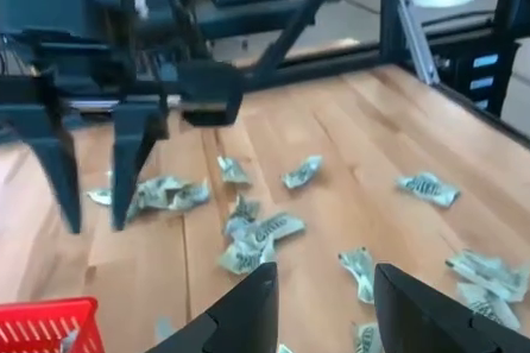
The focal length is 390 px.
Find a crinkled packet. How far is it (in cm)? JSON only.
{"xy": [435, 191], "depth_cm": 35.9}
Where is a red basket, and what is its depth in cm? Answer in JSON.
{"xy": [7, 332], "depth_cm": 23.8}
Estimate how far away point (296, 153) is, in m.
0.45
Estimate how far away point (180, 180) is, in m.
0.42
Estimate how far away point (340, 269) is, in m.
0.30
